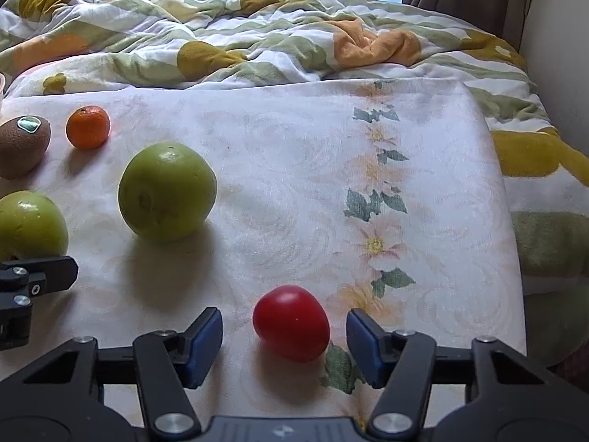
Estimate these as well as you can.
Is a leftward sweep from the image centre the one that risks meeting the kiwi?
yes
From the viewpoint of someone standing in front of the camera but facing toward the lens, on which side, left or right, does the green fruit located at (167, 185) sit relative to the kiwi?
left
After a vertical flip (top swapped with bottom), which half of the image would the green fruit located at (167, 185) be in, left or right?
left
